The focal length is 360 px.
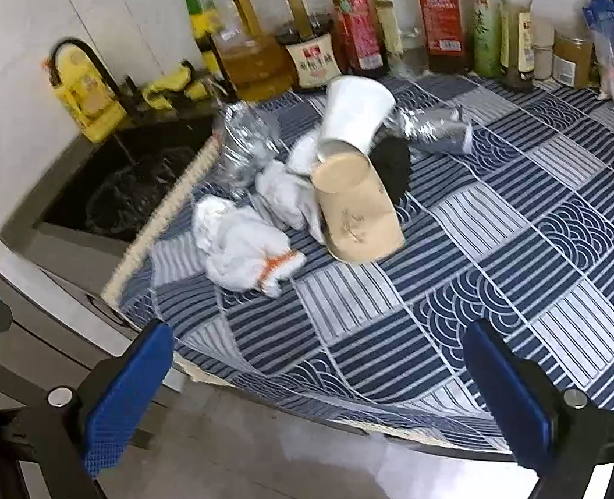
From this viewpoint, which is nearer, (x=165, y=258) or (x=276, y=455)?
(x=165, y=258)

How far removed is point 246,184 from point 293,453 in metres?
0.942

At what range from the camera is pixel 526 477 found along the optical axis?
2.463 ft

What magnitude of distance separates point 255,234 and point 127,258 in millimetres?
221

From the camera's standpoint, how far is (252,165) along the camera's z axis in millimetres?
401

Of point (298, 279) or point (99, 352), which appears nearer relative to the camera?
point (298, 279)

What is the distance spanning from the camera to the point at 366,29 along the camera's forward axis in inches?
17.81

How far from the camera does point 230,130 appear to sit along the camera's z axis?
369 mm

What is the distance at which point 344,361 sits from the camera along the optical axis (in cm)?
27.4

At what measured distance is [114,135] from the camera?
76.4cm

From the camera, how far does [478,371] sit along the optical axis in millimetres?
100

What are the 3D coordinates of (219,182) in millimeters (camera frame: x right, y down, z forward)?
(-106, -80, 418)

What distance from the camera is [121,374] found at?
0.272 ft

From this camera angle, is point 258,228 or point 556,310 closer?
point 556,310

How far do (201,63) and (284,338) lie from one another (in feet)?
2.161

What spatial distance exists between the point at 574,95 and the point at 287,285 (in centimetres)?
47.8

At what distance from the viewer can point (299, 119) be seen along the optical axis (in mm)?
507

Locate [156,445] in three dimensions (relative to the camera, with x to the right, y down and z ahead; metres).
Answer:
(-0.575, 0.757, 1.136)

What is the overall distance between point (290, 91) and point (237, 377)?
46.2 centimetres

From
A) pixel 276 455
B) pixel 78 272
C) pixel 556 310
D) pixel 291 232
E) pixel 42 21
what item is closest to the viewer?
pixel 556 310

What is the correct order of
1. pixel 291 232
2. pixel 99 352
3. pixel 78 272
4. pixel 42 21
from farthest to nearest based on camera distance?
pixel 99 352
pixel 42 21
pixel 78 272
pixel 291 232

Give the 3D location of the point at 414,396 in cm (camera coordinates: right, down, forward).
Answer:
(7.9, 11.0, 24.2)

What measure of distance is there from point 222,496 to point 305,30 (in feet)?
4.265
